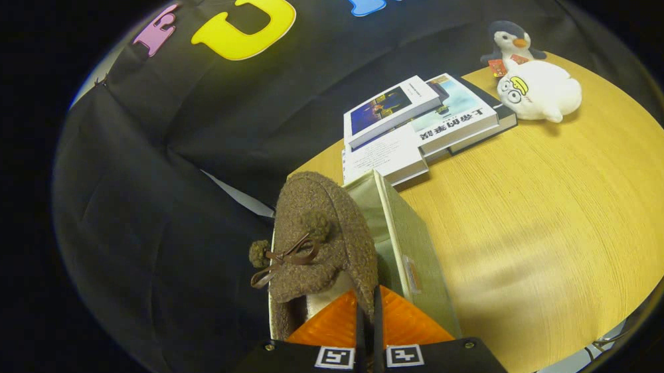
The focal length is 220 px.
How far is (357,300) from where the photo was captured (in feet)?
0.368

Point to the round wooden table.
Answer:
[557, 223]

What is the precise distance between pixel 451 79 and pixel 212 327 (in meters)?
1.173

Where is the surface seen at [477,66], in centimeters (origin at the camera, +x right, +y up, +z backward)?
(47.1, 50.7, -52.4)

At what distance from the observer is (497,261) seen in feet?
0.739

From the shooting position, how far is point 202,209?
792 mm

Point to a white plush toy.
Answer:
(539, 89)

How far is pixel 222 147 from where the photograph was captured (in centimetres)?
82.4

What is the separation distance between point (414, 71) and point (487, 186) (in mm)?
539

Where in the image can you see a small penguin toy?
(510, 40)

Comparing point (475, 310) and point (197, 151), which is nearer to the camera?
point (475, 310)

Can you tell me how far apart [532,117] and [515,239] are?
268 mm

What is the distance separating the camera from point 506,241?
230mm

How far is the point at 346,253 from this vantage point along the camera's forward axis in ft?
0.430

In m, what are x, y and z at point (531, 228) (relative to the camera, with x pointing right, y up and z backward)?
(0.282, -0.063, -0.208)

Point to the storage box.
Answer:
(408, 249)

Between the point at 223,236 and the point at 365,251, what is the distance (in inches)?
33.67

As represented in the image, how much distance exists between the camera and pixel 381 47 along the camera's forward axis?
0.544m

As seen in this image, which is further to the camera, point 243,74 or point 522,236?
point 243,74

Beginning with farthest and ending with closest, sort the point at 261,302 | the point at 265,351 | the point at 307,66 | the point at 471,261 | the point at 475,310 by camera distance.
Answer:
the point at 261,302
the point at 307,66
the point at 471,261
the point at 475,310
the point at 265,351

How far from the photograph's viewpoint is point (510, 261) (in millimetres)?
210

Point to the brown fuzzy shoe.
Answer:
(321, 235)
